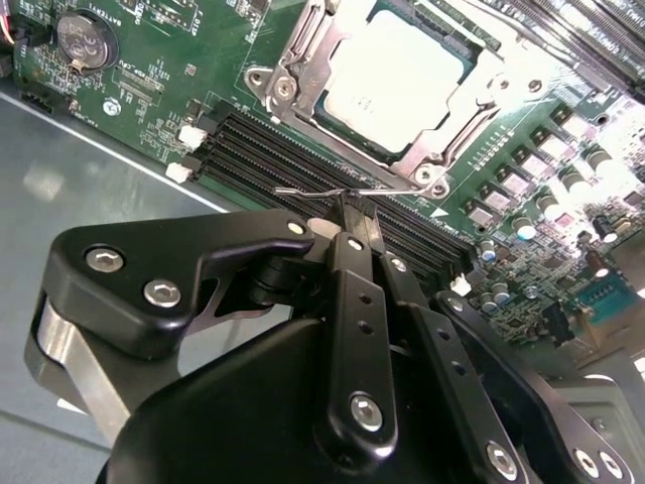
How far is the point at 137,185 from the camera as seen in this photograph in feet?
0.60

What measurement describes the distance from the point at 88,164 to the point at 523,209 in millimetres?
199

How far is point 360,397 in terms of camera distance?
6.7 cm

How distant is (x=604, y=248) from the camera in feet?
0.63

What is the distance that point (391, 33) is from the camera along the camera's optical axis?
0.14 m

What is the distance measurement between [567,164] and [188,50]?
165 millimetres

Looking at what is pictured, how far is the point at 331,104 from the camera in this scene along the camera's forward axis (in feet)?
0.52

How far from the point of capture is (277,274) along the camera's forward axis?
0.11m

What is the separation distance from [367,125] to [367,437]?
127mm

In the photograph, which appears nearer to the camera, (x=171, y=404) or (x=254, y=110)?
(x=171, y=404)

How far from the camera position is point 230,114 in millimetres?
168

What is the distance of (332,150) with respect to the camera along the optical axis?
17.8cm

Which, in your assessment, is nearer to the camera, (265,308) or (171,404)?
(171,404)

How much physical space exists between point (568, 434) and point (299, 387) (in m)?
0.06

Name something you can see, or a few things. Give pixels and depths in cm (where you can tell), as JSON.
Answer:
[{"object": "pale cpu", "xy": [392, 76], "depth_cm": 14.9}, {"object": "thin wire lever", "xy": [302, 194]}, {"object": "silver cover", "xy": [300, 47], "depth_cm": 14.8}, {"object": "coin battery", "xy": [85, 39], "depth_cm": 15.7}]

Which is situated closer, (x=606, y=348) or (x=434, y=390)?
(x=434, y=390)

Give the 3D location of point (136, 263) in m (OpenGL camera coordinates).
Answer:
(-0.036, -0.005, -0.077)

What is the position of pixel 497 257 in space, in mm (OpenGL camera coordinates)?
(89, -10, -202)
